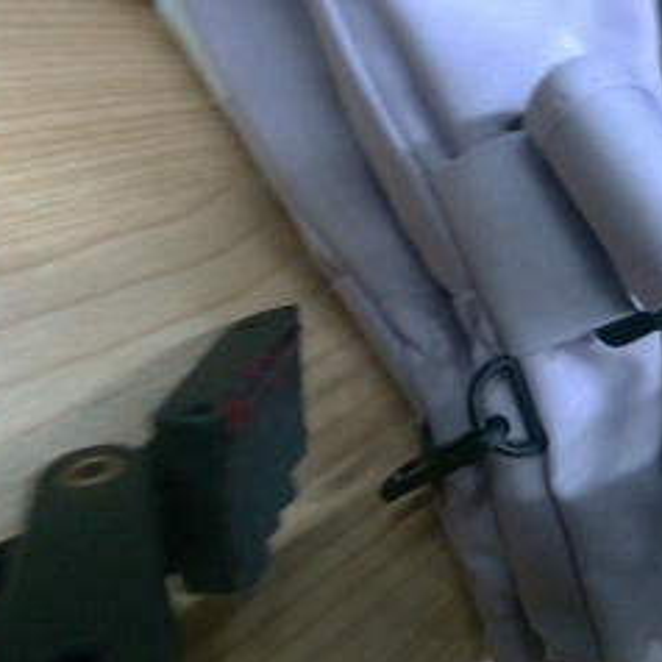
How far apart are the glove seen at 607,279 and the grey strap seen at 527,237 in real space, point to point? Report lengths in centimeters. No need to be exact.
Approximately 1 centimeter
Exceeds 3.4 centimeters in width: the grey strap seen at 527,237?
No
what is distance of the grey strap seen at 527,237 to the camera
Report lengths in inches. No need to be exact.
Approximately 3 inches
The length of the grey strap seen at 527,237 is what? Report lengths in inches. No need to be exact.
Approximately 1 inch
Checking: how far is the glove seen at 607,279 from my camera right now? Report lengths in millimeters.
Approximately 77 millimeters
